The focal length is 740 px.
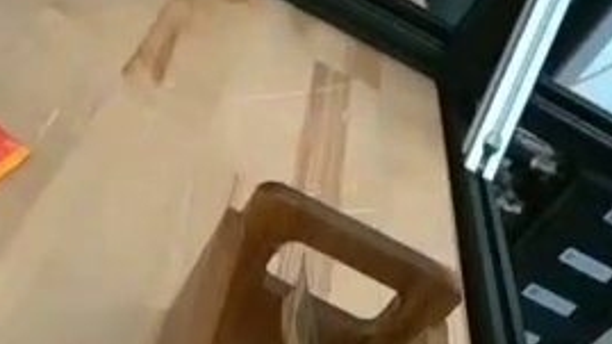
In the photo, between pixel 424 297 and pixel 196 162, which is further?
pixel 196 162

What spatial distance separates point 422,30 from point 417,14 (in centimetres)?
1.2

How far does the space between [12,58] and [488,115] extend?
285 mm

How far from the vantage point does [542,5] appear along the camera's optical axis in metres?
0.492

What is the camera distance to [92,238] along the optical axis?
0.253 metres

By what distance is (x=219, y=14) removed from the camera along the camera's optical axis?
0.457 metres

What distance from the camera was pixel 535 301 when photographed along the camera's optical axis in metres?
0.617

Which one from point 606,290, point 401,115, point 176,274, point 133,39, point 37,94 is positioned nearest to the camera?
point 176,274

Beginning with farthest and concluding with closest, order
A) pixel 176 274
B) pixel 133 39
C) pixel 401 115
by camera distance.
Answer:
pixel 401 115 > pixel 133 39 > pixel 176 274

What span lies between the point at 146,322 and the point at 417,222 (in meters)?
0.183

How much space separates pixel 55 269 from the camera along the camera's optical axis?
0.232m

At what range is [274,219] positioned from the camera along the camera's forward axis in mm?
217

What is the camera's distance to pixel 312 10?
1.734ft

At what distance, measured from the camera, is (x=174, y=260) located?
0.266 metres

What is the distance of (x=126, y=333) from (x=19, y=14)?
187 mm

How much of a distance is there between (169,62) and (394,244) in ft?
0.655

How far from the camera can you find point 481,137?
0.467m

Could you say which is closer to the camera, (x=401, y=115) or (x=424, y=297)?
(x=424, y=297)

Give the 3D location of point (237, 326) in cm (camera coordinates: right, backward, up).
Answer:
(-2.2, -23.5, -5.0)

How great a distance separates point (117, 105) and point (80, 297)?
4.66 inches

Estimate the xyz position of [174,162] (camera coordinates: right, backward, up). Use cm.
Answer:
(-5.7, -31.4, 0.4)

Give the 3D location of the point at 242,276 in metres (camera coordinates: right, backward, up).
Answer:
(-0.019, -0.217, -0.031)
